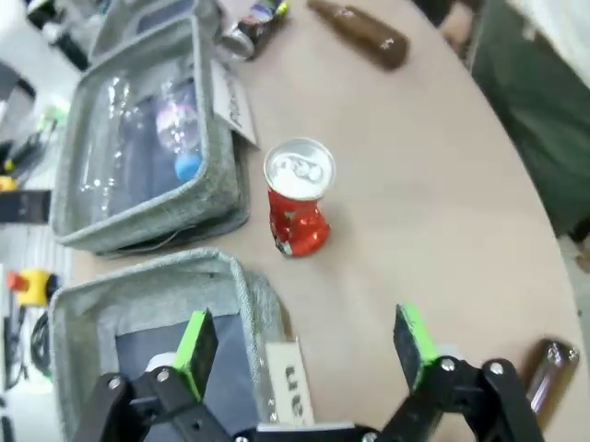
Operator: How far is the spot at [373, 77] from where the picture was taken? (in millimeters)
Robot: 409
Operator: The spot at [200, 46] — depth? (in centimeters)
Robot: 33.9
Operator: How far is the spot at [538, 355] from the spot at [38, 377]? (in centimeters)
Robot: 75.2
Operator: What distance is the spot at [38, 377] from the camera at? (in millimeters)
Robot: 449
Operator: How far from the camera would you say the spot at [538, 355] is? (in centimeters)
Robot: 23.1
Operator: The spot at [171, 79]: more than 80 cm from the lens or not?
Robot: No.
